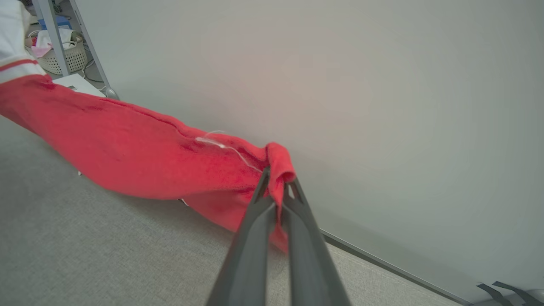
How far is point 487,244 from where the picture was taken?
361 millimetres

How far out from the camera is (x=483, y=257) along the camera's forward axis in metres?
0.382

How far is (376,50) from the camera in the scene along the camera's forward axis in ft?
0.856

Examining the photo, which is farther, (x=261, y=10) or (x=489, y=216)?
(x=489, y=216)

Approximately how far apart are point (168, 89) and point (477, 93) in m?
0.549

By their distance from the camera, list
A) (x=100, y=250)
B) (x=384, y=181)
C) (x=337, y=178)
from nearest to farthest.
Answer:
(x=100, y=250), (x=384, y=181), (x=337, y=178)

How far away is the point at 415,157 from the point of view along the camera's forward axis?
325 millimetres

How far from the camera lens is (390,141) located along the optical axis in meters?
0.327

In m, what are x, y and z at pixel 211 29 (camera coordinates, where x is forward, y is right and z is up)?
(0.343, -0.098, 0.205)

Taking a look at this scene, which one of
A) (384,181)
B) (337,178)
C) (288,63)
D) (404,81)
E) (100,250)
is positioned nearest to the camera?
(100,250)

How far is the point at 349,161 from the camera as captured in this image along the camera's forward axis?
0.386 meters

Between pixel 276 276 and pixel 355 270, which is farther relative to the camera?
pixel 355 270

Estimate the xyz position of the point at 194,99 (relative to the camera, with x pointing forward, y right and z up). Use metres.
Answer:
(0.468, -0.172, 0.119)

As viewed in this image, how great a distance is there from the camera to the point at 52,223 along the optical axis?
0.732 ft

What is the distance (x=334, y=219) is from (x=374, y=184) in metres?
0.156

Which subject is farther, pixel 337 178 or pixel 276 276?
pixel 337 178

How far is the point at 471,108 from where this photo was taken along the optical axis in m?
0.251

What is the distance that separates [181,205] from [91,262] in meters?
0.105

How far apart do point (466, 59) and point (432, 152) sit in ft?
0.445

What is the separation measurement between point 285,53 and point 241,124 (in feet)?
0.604

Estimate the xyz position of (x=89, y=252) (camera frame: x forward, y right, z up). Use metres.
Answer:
(0.210, -0.189, -0.104)

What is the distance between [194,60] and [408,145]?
404 millimetres

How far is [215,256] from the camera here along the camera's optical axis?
0.233 meters
